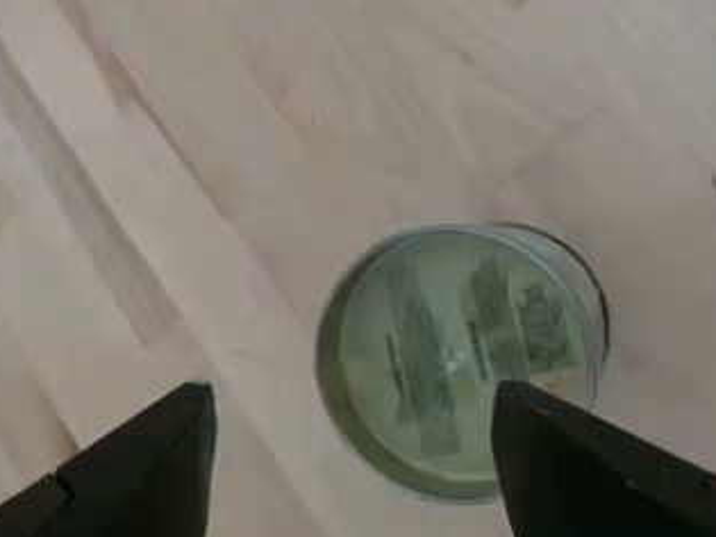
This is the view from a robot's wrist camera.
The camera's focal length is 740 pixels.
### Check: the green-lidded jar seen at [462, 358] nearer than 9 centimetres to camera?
Nope.

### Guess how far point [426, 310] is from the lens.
21.6 centimetres.

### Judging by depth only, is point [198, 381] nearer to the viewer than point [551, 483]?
Nope.

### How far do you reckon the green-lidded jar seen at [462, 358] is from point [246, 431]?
14.2 centimetres.

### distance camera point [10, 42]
35.8 centimetres.

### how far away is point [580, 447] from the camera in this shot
8.3 centimetres.

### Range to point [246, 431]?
32.5 centimetres.

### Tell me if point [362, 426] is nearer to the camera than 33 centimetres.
Yep.

